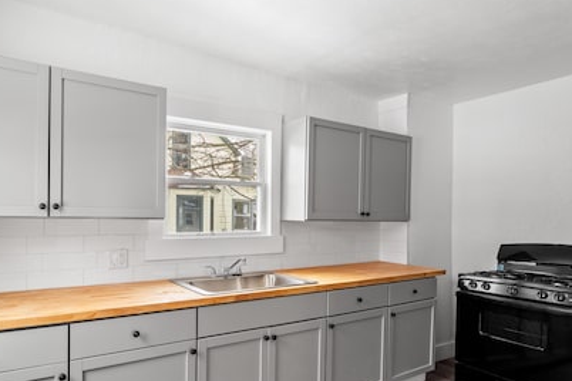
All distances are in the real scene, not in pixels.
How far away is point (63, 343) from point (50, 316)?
140 millimetres

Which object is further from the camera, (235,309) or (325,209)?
(325,209)

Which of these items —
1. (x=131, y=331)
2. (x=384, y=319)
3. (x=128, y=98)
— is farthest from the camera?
(x=384, y=319)

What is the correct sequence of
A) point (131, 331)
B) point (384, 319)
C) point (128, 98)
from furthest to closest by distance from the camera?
point (384, 319)
point (128, 98)
point (131, 331)

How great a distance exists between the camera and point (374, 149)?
3.45 meters

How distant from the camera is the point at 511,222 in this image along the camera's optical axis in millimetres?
3776

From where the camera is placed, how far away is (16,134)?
70.0 inches

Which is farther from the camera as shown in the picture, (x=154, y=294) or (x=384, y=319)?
(x=384, y=319)

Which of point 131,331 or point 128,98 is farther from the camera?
point 128,98

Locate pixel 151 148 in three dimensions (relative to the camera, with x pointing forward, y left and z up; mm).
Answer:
(2209, 741, 227)

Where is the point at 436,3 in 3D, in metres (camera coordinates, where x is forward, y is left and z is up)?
(2.36, -0.75, 0.96)

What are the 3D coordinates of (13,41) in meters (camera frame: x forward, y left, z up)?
(2.10, 1.45, 0.79)

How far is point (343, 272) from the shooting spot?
3179 mm

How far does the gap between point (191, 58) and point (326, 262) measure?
6.33ft

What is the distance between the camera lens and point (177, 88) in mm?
2712

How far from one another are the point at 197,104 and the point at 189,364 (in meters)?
1.66

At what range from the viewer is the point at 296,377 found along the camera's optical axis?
2447mm

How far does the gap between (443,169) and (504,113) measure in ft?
2.16

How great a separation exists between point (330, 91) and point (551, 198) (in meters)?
1.92

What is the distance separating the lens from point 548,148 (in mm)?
3615

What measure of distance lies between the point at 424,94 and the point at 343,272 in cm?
181

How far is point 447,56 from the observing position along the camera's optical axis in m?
3.07

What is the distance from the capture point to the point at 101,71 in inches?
94.2
